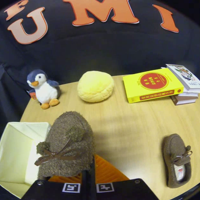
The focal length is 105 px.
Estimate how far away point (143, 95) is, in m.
0.390
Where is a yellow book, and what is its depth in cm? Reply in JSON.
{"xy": [151, 86], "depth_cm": 38.7}
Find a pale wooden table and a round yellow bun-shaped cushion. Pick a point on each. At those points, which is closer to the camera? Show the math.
Pale wooden table: at (137, 134), depth: about 34.7 cm
Round yellow bun-shaped cushion: at (95, 86), depth: about 41.2 cm
Compare the depths: 34.7 < 41.2
Closer to the camera: pale wooden table
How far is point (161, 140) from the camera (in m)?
0.301
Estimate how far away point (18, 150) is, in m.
0.311
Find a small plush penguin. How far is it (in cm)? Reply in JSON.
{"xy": [43, 88], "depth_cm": 47.9}
